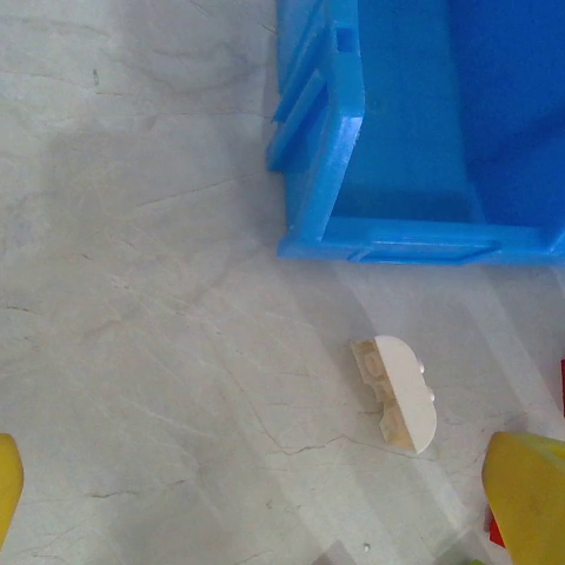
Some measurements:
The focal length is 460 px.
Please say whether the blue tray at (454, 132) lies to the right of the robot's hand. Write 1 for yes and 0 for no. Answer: 1
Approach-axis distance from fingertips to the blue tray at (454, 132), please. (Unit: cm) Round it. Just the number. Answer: 26
